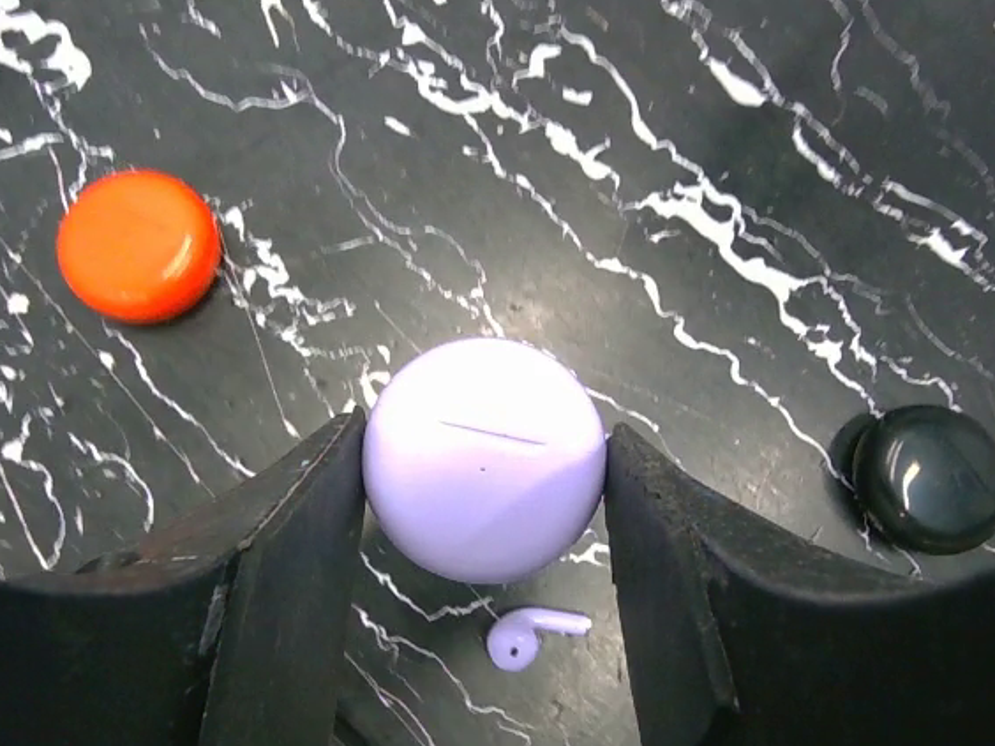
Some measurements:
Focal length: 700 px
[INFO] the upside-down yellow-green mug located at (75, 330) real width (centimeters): Can't see any upside-down yellow-green mug
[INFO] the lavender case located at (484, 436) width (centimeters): 4.7
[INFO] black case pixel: (927, 477)
